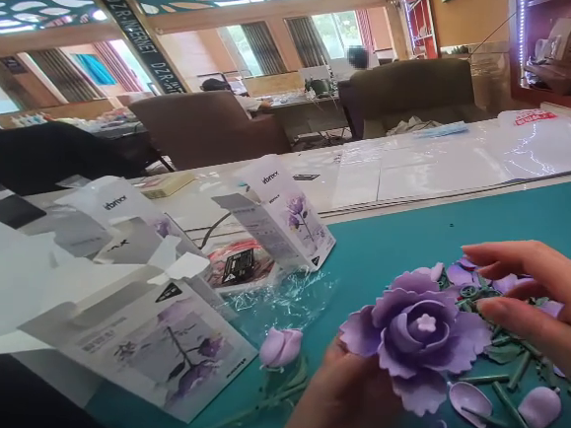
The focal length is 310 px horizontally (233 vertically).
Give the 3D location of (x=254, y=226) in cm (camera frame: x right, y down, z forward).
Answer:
(-3.9, 2.1, 50.9)

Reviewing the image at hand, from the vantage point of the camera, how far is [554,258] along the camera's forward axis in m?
0.150

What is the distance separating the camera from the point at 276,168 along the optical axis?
49.9 centimetres

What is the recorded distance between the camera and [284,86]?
7629 millimetres

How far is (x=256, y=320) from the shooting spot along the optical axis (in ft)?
1.640

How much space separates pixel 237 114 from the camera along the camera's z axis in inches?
129.75

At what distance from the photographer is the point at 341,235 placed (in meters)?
0.623

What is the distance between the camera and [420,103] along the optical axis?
1.603 metres

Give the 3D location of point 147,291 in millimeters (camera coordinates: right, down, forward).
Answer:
(-107, 83, 359)

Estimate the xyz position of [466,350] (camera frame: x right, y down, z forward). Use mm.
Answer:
(111, 118, 193)

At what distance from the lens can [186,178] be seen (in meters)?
1.401

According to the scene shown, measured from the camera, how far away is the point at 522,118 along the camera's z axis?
0.824 m

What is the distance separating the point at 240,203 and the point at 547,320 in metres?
0.401
